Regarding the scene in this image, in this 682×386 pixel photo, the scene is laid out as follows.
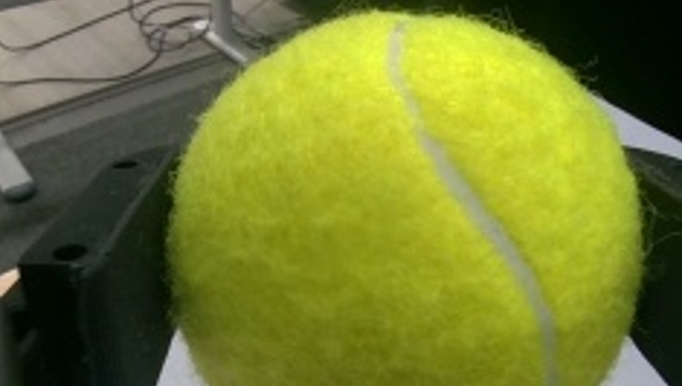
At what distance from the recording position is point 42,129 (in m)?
1.69

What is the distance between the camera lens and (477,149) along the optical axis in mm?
75

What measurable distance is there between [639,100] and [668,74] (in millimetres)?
88

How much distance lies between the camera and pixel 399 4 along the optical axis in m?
1.78

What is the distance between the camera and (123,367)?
0.265ft

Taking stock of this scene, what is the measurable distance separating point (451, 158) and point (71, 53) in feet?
7.07

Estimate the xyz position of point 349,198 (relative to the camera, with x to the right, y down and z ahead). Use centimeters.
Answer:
(0.1, 0.1, 7.5)

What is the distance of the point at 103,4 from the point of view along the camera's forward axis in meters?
2.31

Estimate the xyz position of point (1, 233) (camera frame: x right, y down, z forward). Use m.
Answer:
(-0.732, 0.089, 1.365)

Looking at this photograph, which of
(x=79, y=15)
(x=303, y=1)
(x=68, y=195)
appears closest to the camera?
(x=68, y=195)

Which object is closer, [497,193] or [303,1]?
[497,193]

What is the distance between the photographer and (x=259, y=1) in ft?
7.71

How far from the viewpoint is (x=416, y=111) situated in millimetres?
76

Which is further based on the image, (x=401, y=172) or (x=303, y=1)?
(x=303, y=1)

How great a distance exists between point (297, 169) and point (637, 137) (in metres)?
0.57

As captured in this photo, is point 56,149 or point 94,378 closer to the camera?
point 94,378

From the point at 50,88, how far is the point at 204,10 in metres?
0.69

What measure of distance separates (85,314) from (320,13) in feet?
6.62

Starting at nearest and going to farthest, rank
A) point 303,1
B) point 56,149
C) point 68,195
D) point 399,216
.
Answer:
point 399,216 → point 68,195 → point 56,149 → point 303,1

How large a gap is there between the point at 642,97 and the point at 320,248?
4.855ft

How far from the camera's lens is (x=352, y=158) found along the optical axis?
75 millimetres

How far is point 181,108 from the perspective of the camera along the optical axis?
1.81 metres

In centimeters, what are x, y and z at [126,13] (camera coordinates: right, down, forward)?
(-75.1, -62.5, 226.9)
